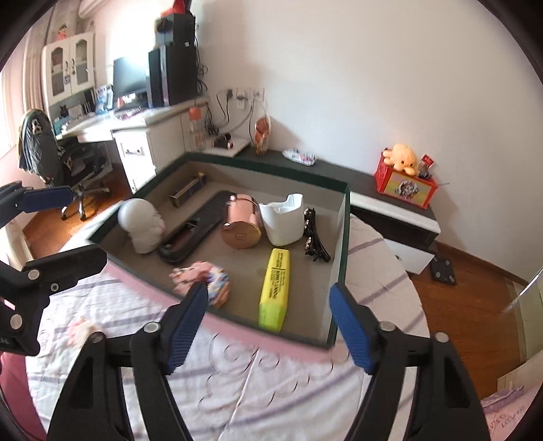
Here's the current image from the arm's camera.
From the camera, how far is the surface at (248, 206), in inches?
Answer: 9.8 in.
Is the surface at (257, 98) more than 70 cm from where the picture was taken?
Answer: Yes.
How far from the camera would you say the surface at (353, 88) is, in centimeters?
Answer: 84.3 cm.
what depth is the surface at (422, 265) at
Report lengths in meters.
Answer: 0.956 m.
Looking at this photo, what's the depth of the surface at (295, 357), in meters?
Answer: 0.160 m.
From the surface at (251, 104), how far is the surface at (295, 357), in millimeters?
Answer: 1260 mm.
